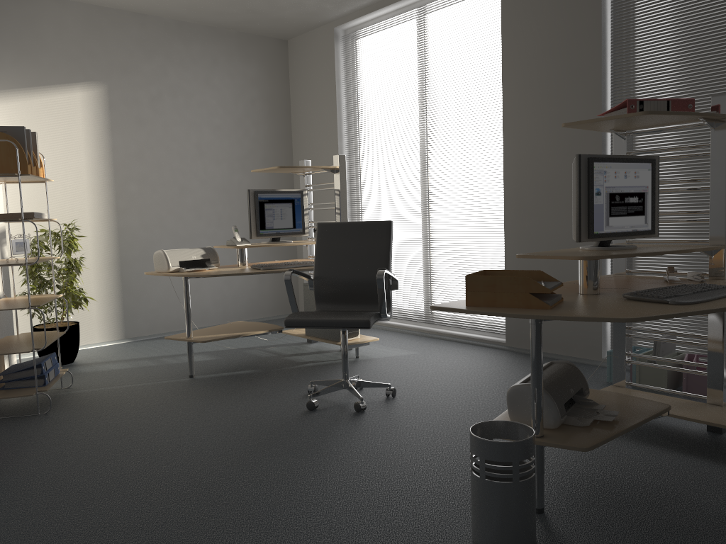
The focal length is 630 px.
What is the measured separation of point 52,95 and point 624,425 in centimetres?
508

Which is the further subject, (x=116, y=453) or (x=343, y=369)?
(x=343, y=369)

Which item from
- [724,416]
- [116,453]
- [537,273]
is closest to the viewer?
[537,273]

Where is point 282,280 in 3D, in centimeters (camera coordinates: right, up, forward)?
(-88, -10, 687)

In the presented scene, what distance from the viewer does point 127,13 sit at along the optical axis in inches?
223

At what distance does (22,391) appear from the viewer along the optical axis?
364 cm

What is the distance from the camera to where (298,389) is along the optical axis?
398 cm

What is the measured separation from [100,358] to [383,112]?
11.0 feet

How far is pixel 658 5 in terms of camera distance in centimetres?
389

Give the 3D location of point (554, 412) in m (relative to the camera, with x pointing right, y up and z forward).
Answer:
(0.69, -0.51, 2.26)

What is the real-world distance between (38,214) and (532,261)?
3.35 metres

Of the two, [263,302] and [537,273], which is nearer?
[537,273]

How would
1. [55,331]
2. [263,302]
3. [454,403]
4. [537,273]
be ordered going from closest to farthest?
[537,273], [454,403], [55,331], [263,302]

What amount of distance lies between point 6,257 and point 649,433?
4.18 m

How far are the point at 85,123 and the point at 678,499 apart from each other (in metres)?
5.22

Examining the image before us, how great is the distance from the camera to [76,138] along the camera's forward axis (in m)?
5.42

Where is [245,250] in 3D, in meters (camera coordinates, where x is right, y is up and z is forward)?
(-0.87, 0.16, 4.64)

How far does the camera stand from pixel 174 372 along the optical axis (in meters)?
4.52

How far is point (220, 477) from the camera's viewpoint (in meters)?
2.66

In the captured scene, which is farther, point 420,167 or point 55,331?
point 420,167

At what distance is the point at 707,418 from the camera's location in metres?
2.76

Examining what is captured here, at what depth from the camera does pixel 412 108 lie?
571 centimetres

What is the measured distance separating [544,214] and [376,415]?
2.07 meters
